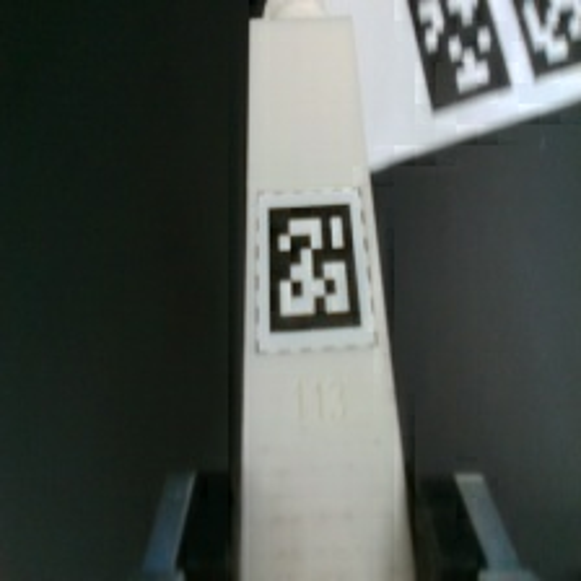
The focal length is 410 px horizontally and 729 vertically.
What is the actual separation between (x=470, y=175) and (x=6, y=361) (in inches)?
9.29

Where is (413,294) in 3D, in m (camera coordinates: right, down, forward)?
(0.059, 0.002, 0.204)

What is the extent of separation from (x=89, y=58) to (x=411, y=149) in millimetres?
175

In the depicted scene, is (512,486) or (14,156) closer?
(512,486)

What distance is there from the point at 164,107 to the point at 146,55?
0.021 m

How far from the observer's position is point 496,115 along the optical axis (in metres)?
0.223

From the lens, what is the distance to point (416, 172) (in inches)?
8.49

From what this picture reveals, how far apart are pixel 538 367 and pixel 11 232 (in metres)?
0.262

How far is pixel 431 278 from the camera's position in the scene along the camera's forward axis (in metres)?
0.206

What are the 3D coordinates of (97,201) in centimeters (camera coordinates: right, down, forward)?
(-10.0, -2.4, 20.8)

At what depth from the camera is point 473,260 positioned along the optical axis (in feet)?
0.682

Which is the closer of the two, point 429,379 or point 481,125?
point 429,379

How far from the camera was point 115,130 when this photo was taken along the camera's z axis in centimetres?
21.5

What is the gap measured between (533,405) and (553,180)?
7.1 cm

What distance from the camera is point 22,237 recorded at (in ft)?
0.670

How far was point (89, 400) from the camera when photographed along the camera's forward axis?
0.191 metres

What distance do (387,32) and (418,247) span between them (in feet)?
0.239

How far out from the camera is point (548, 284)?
0.679 feet

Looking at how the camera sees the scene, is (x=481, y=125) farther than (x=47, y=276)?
Yes

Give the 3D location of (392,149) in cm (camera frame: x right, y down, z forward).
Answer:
(5.2, -4.1, 21.7)

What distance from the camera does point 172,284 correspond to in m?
0.202
